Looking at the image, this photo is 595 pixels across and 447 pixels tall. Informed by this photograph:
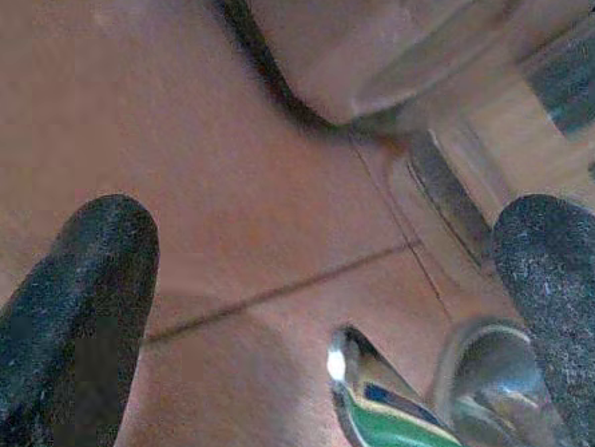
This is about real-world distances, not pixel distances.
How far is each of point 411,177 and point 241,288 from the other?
0.125 m

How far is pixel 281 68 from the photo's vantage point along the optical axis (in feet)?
0.663

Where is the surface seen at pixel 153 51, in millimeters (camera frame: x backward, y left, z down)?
(-170, 47, -55)

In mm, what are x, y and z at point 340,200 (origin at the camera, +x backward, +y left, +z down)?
(-212, -17, -9)

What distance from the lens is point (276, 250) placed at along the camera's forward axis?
6.63 inches

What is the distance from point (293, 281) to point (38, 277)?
0.334 feet

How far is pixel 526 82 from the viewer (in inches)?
9.46

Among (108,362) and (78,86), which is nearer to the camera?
(108,362)

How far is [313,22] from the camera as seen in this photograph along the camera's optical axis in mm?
188

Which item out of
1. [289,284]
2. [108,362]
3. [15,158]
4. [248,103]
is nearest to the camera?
[108,362]

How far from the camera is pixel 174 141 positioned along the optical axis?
0.158m

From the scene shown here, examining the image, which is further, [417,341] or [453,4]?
[417,341]

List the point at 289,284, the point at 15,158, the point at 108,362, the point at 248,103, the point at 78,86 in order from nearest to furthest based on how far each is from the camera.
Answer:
the point at 108,362
the point at 15,158
the point at 78,86
the point at 289,284
the point at 248,103

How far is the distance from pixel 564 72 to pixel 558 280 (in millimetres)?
178

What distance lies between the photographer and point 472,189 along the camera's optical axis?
244 mm

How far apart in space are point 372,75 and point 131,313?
0.137m

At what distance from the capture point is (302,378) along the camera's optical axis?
0.149m

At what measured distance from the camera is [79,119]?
0.135m

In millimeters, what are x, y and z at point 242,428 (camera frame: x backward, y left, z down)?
(-126, 13, 47)

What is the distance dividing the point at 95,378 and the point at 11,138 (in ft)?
0.235

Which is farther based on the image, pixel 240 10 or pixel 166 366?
pixel 240 10

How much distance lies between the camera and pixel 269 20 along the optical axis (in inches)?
7.80

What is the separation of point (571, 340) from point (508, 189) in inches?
7.89
